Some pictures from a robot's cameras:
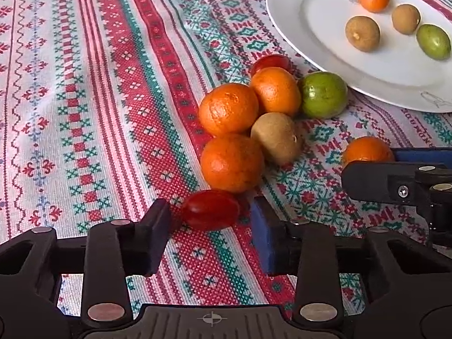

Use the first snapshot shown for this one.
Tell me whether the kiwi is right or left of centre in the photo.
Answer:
right
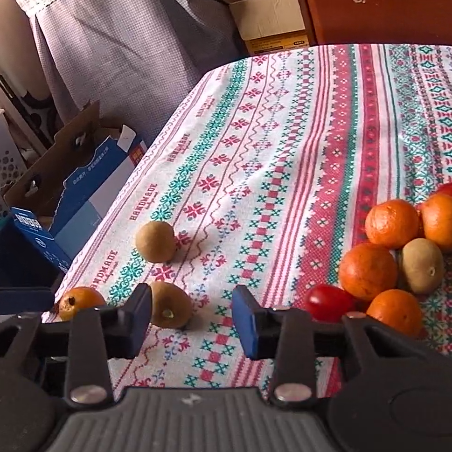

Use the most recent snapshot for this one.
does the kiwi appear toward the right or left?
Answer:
right
